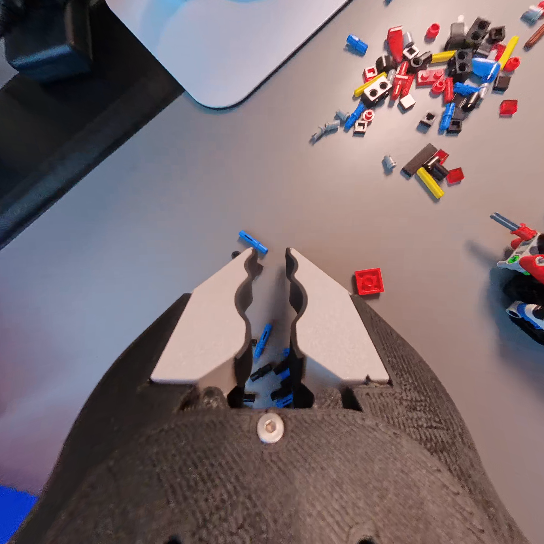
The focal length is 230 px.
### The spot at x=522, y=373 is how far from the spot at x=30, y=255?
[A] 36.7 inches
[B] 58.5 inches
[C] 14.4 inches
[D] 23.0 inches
C

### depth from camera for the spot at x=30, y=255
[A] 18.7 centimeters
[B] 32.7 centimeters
A

